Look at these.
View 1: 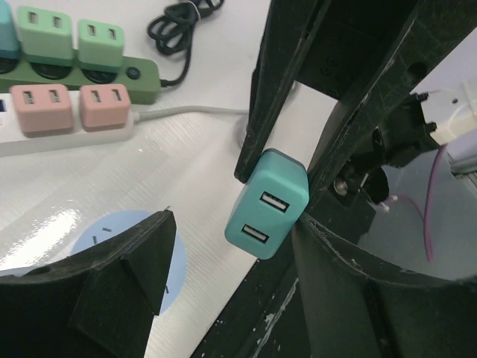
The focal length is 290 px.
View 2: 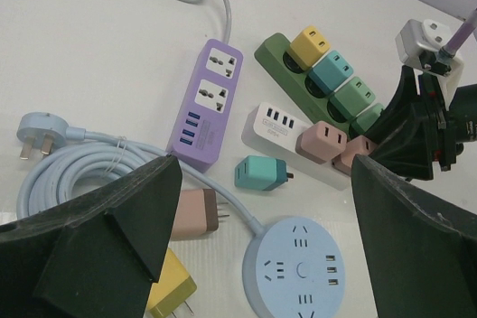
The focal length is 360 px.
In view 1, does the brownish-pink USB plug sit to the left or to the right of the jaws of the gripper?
Left.

